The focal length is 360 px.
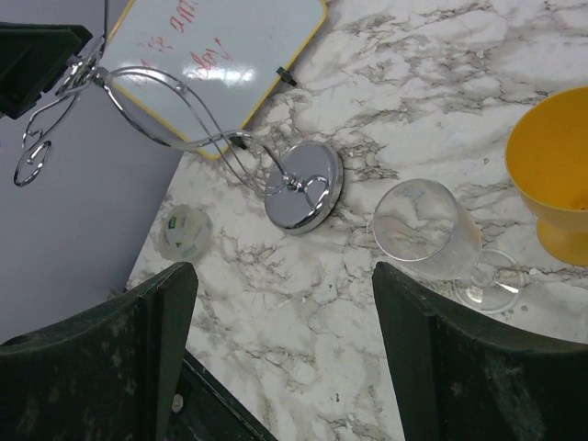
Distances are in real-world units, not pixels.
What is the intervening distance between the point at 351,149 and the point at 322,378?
320mm

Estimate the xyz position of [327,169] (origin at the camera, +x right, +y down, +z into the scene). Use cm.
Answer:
(4.4, -7.8, 52.2)

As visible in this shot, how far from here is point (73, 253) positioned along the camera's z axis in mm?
773

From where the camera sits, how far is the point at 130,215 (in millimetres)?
837

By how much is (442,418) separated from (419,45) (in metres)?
0.551

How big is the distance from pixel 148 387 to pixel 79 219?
31.06 inches

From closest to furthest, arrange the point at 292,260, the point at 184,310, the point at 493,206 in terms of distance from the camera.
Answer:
the point at 184,310 → the point at 493,206 → the point at 292,260

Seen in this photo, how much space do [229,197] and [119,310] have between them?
59.9cm

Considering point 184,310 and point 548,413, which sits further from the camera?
point 184,310

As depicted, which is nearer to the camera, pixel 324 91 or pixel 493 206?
pixel 493 206

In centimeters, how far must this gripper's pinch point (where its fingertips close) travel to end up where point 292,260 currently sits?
39.3

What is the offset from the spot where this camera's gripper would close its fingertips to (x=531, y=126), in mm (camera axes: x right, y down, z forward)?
(166, -86, 94)

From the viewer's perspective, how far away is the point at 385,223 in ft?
0.765

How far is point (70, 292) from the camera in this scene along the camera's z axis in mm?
787

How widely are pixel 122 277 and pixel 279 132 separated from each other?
530 millimetres

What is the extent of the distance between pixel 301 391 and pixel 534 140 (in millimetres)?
386

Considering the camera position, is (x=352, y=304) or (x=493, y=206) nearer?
(x=493, y=206)

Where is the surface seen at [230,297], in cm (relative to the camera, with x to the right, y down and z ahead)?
(-11.1, 12.3, 60.0)

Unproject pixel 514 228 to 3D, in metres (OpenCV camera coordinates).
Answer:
(0.226, 0.005, 0.370)

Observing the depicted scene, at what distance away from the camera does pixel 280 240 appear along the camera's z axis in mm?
569

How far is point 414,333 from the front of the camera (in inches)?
3.75

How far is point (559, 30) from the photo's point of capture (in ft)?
1.322

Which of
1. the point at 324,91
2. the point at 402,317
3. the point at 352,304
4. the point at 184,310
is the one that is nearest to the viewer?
the point at 402,317

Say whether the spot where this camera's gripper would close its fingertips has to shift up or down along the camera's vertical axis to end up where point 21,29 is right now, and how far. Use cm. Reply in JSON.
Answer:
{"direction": "up", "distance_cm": 17.8}

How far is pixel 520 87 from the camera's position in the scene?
410 mm

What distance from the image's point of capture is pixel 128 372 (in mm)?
89

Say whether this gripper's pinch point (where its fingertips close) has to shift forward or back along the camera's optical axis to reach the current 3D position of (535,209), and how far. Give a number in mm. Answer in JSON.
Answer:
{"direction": "forward", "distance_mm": 87}
